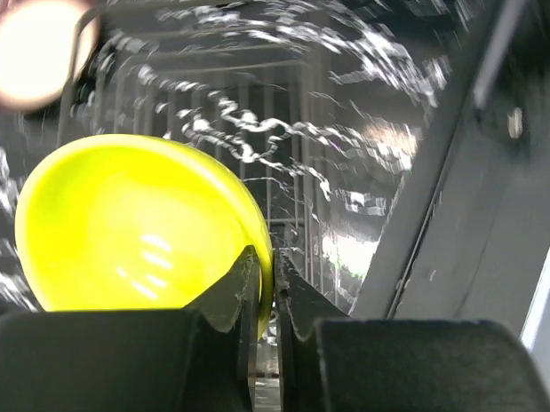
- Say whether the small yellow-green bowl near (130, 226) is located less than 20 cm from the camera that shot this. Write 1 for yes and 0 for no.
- 1
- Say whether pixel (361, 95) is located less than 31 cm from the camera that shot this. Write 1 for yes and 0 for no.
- 0
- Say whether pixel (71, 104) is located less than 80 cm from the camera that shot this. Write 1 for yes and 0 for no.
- 1
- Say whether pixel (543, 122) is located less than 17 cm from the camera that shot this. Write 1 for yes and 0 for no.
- 0
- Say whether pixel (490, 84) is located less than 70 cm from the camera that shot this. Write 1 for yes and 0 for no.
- 1
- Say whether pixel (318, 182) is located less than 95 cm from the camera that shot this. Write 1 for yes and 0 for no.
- 1
